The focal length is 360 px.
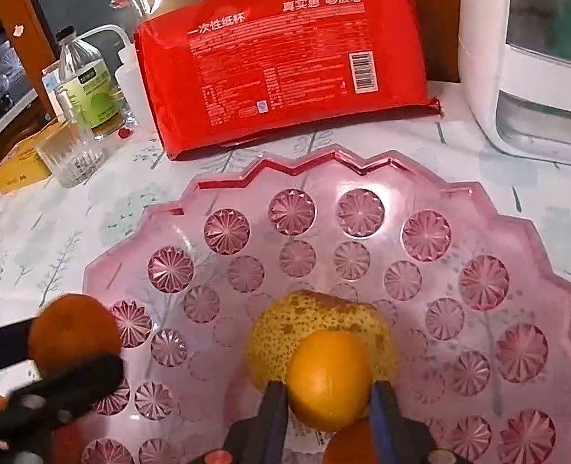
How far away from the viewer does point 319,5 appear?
28.5 cm

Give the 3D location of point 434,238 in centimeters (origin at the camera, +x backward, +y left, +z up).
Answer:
(-19.0, -8.4, -0.2)

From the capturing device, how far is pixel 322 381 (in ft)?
0.334

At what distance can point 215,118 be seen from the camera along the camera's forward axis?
33.5 centimetres

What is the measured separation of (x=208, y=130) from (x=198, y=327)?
8.24 inches

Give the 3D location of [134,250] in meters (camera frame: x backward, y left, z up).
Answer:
(-0.208, 0.094, -0.008)

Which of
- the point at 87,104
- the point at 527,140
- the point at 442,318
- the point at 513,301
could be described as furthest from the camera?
the point at 87,104

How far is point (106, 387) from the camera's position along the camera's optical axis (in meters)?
0.115

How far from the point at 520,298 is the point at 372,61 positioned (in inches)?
10.23

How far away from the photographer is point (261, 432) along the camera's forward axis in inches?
3.11

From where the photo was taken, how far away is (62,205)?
0.403m

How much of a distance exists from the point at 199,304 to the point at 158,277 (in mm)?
31

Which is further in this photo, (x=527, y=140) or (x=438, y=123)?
(x=438, y=123)

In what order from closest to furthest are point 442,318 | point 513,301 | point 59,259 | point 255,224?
point 513,301 < point 442,318 < point 255,224 < point 59,259

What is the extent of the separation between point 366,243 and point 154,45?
28.2 cm

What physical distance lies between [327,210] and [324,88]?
16.2 cm

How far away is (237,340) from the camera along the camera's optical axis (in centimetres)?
21.2

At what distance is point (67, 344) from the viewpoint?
11.6 cm

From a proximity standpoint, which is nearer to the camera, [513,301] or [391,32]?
[513,301]

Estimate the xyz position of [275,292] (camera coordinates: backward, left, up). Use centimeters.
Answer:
(-22.3, 0.6, -3.8)

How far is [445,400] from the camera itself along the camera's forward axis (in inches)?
6.00

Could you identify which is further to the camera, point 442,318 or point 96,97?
point 96,97

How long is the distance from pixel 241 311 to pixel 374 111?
0.270 m
